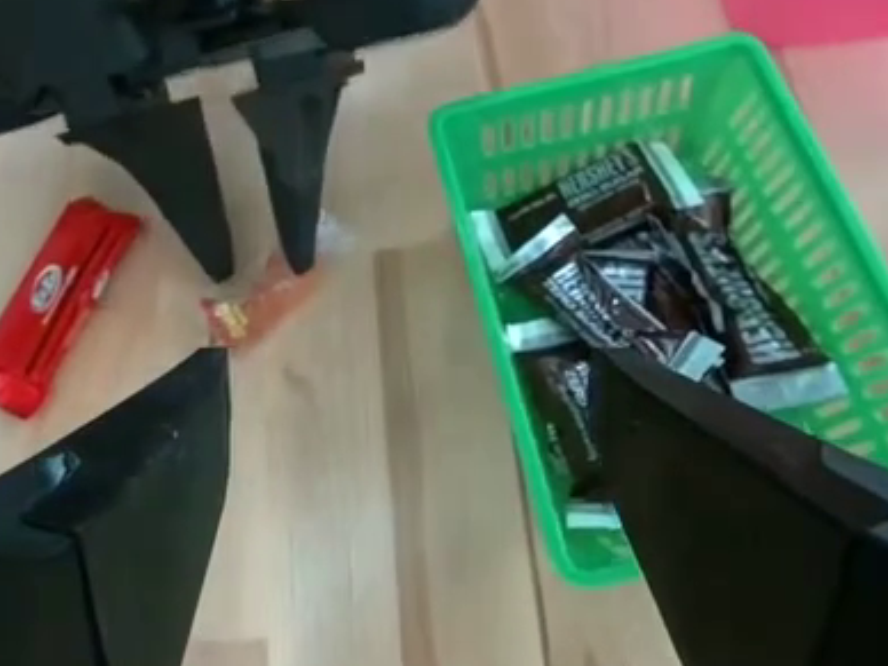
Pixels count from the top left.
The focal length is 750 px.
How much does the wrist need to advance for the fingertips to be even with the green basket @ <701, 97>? The gripper's remaining advance to be level with the green basket @ <701, 97> is 17 cm.
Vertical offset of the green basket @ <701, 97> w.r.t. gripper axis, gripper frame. In the wrist camera image, the vertical offset of the green basket @ <701, 97> from the gripper's pointing line is 2 cm up.
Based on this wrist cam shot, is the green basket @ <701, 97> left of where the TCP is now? nope
